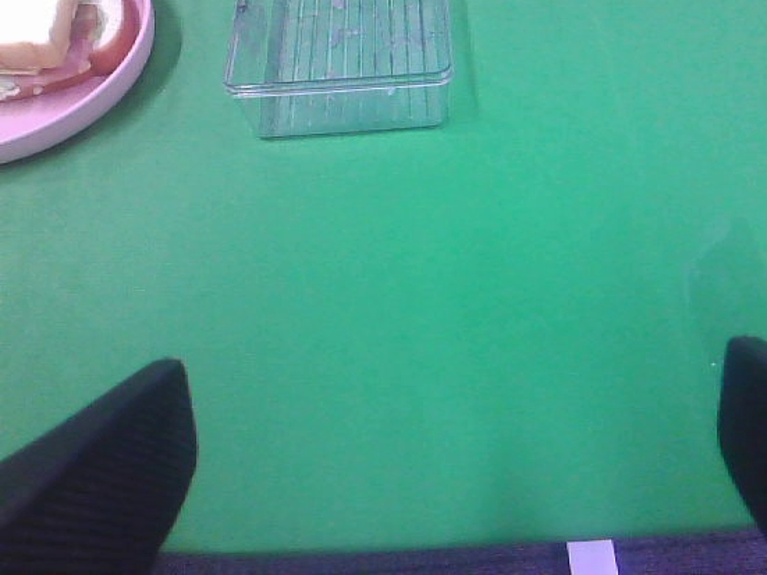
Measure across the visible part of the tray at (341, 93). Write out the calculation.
Actual size ≈ 14.2 cm
Edge pixels: (234, 22), (451, 22)
Size in the image = 451 - 234 = 217 px
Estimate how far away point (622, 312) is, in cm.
36.4
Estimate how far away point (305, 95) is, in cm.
40.9
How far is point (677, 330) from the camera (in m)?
0.358
